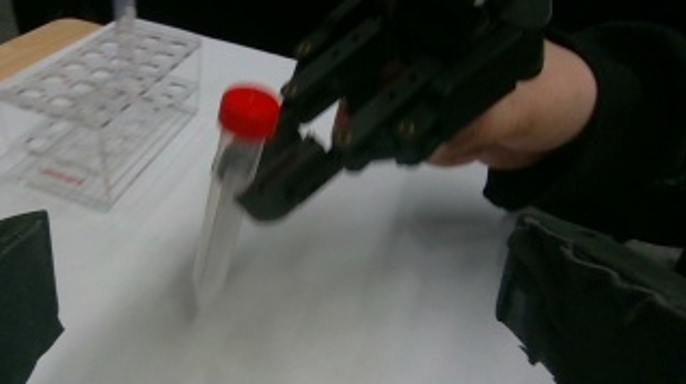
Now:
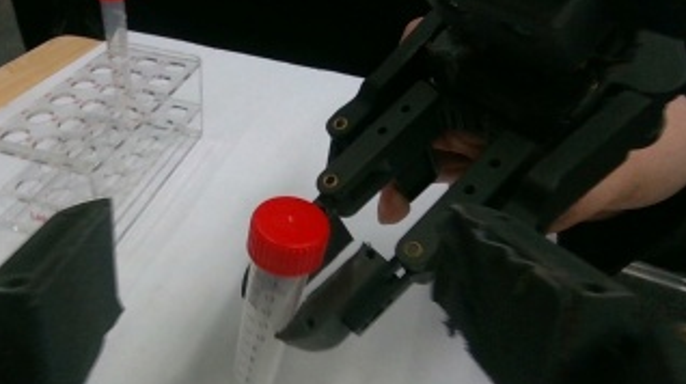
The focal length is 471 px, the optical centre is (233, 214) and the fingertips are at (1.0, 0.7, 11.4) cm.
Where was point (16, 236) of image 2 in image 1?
[22, 189]
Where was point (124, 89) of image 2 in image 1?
[130, 61]
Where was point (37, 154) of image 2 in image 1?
[52, 108]
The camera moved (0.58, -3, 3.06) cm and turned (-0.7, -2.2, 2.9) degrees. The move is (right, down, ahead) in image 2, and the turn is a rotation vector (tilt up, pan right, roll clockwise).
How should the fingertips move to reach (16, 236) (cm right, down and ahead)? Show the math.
Same point in image 1: (22, 189)
Lens distortion: small
Corrected for the turn = (22, 189) rotated by (0.7, 2.2, -2.9) degrees = (42, 194)
Disparity in y = 194 - 236 = -42 px
Pixels from centre = 194 - 214 = -20 px
Depth = (focal length × move down - pixels from centre × move ahead) / disparity = (471 × (-3) - (-20) × 3.06) / (-42) = (-1413 - (-61.2)) / (-42) = -1351.8 / (-42) = 32.2 cm
Right of the camera = (x - centre x) × depth / focal length = (16 - 233) × 32.2 / 471 = -14.8 cm
Down from the camera = (y - centre y) × depth / focal length = (236 - 214) × 32.2 / 471 = 1.5 cm
From the fingertips = (right, down, depth) - fingertips = (-14.8, 1.5, 32.2) - (1.0, 0.7, 11.4) = (-15.8, 0.8, 20.8) cm
Between the fingers? no
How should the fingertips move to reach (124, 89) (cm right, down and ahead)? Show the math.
Same point in image 1: (130, 61)
Lens distortion: small
Corrected for the turn = (130, 61) rotated by (0.7, 2.2, -2.9) degrees = (141, 61)
Disparity in y = 61 - 89 = -28 px
Pixels from centre = 61 - 214 = -153 px
Depth = (focal length × move down - pixels from centre × move ahead) / disparity = (471 × (-3) - (-153) × 3.06) / (-28) = (-1413 - (-468.18)) / (-28) = -944.82 / (-28) = 33.7 cm
Right of the camera = (x - centre x) × depth / focal length = (124 - 233) × 33.7 / 471 = -7.8 cm
Down from the camera = (y - centre y) × depth / focal length = (89 - 214) × 33.7 / 471 = -8.9 cm
From the fingertips = (right, down, depth) - fingertips = (-7.8, -8.9, 33.7) - (1.0, 0.7, 11.4) = (-8.8, -9.6, 22.3) cm
Between the fingers? no
